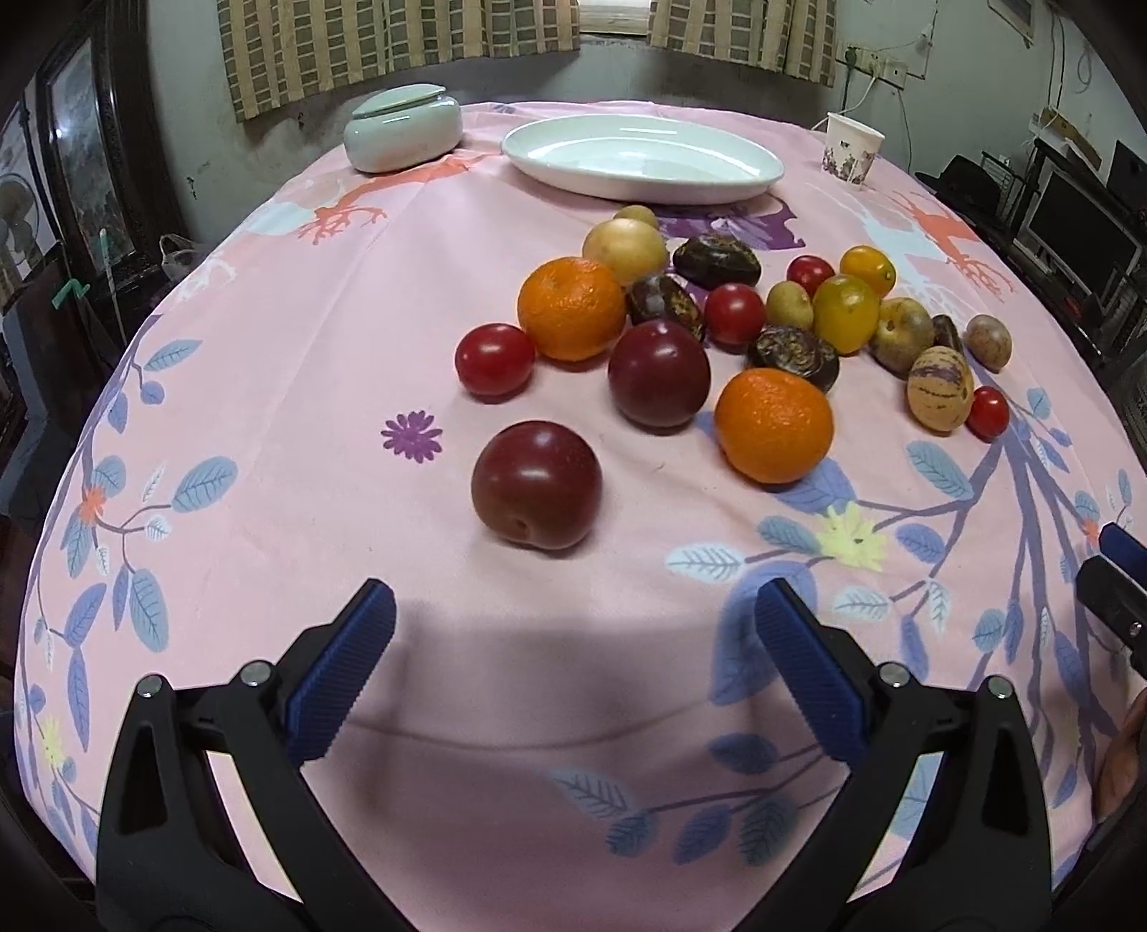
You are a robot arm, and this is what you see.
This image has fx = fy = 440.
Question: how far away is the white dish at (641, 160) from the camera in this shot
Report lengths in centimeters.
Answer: 35.2

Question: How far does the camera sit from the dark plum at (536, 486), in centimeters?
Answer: 12.1

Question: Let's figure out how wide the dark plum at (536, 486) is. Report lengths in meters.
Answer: 0.039

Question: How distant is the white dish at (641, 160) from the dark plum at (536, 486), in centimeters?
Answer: 37.9

